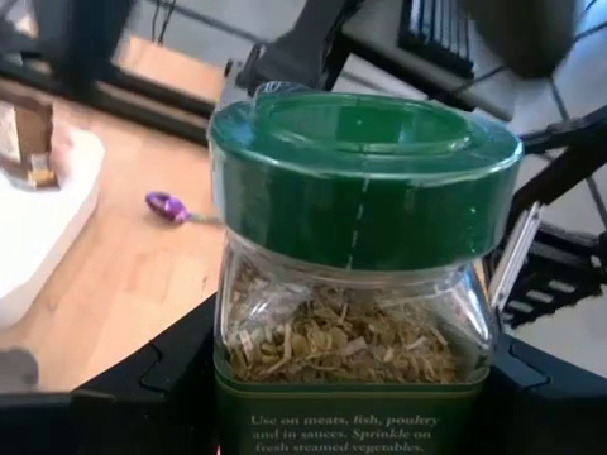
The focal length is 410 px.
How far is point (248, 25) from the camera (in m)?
2.257
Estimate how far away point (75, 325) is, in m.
0.388
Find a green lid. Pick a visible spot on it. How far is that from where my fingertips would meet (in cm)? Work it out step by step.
Where the fingertips would meet: at (313, 303), depth: about 11.0 cm
Green lid: at (363, 178), depth: about 4.3 cm
Ahead = object depth - fingertip depth = 4.3 - 11.0 = -6.7 cm
Right of the fingertips: about -0.1 cm
Down from the fingertips: about -2.5 cm
Straight-line distance = sqrt(ahead^2 + right^2 + down^2) = sqrt((-6.7)^2 + (-0.1)^2 + (-2.5)^2) = 7.2 cm
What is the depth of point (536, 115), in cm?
279.5
